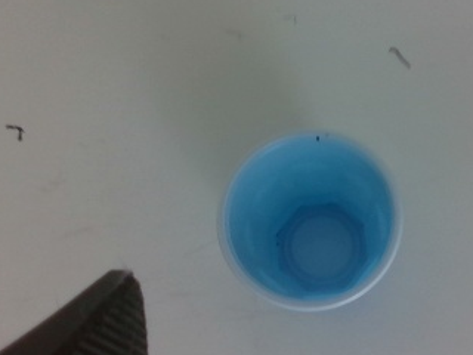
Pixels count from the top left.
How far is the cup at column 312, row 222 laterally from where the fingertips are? Left 0.007m.
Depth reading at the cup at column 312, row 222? 0.335m.
